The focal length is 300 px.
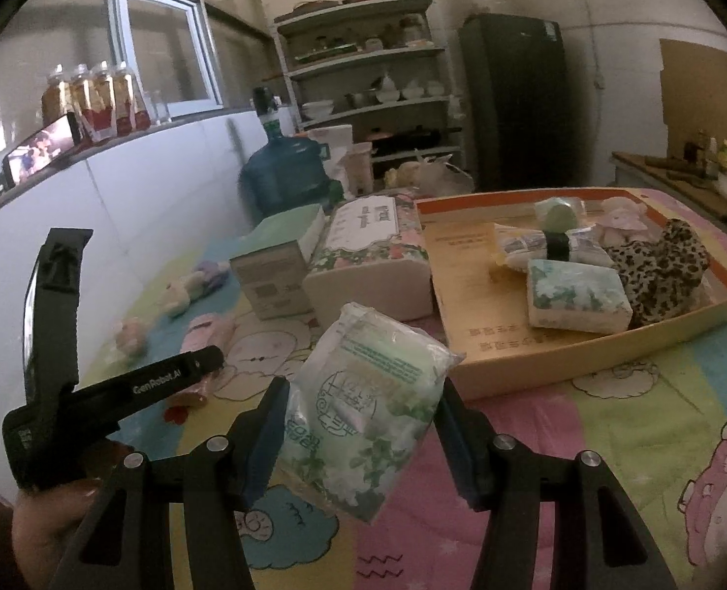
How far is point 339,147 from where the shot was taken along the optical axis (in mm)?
1201

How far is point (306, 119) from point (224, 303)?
1.75 m

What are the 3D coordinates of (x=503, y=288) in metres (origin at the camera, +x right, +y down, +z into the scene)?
(0.111, -0.006, 0.223)

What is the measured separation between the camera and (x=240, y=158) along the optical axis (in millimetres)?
893

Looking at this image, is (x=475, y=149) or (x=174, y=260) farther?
(x=475, y=149)

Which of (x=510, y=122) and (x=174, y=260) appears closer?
(x=174, y=260)

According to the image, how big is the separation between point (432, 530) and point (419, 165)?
1198mm

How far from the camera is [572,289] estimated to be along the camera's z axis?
0.16m

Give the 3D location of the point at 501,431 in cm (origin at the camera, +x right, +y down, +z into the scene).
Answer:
(7.2, 7.1, 13.6)

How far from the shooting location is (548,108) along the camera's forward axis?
52.02 inches

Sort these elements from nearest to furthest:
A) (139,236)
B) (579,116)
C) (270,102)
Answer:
(139,236)
(270,102)
(579,116)

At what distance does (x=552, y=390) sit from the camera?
144 millimetres

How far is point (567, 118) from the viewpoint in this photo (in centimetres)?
133.3

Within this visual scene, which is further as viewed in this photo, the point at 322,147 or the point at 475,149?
the point at 475,149

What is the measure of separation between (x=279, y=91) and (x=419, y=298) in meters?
1.98

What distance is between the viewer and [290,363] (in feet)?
0.69

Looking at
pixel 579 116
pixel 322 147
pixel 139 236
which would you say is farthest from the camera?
pixel 579 116

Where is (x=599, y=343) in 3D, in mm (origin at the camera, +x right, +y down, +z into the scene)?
(127, 25, 126)

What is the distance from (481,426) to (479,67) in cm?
204.3

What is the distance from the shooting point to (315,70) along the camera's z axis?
1482mm

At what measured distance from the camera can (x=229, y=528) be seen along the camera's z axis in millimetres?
44

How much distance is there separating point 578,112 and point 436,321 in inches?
86.32

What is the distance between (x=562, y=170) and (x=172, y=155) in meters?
2.07
